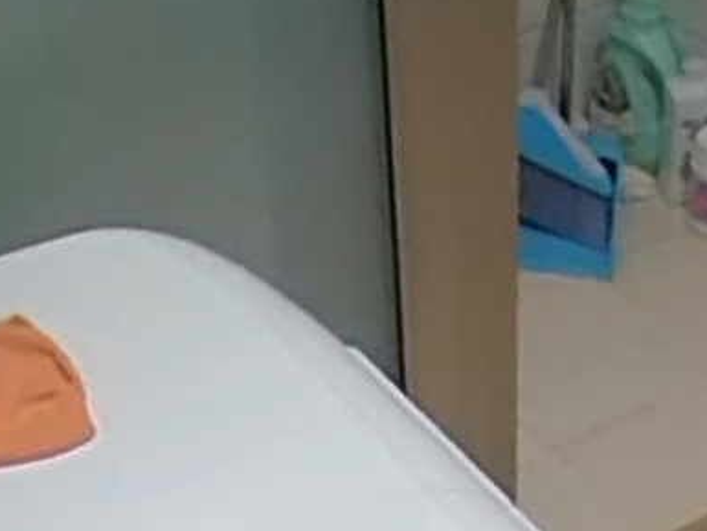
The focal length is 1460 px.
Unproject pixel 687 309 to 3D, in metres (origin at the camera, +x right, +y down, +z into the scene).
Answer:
(0.460, 0.060, 1.984)

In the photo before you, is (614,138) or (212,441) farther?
(614,138)

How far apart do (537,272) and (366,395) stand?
4.569 ft

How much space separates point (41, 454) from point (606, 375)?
52.73 inches

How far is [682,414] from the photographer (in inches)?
71.37

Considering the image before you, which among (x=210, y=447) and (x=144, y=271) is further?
(x=144, y=271)

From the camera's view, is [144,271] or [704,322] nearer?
[144,271]

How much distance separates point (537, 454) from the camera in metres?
1.77

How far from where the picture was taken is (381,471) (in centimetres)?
63.0

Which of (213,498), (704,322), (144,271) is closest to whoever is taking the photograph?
(213,498)

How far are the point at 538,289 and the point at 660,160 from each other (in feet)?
1.08

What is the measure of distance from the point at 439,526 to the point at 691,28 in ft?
5.44

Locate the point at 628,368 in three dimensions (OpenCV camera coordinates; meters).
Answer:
(0.364, 0.136, 1.906)

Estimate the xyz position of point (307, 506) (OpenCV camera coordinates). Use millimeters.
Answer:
(-20, 103, 620)

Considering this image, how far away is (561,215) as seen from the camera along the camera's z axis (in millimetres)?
2061

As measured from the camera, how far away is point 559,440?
1788mm

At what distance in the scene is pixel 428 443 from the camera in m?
0.64

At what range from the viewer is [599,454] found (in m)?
1.77

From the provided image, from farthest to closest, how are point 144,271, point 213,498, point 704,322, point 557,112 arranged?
point 557,112 > point 704,322 > point 144,271 > point 213,498

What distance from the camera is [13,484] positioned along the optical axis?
62.8 cm

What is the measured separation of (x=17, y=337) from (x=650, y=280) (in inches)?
57.53

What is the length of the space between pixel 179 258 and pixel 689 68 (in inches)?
59.91

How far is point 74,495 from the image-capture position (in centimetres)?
62.5
